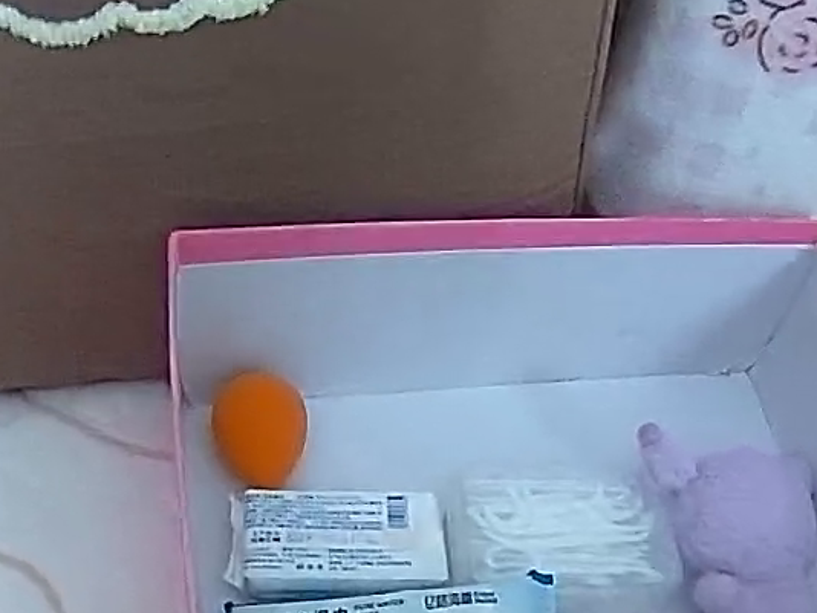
> If only the left half of the picture were kept, would the purple plush be cropped out? Format: JSON
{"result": "yes"}
> Is it true that the orange ball is anywhere but the right half of the image? Format: JSON
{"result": "yes"}
> Which would be the incorrect pick if the instruction was 'take the one on the right in this view', the orange ball or the purple plush? Format: JSON
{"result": "the orange ball"}
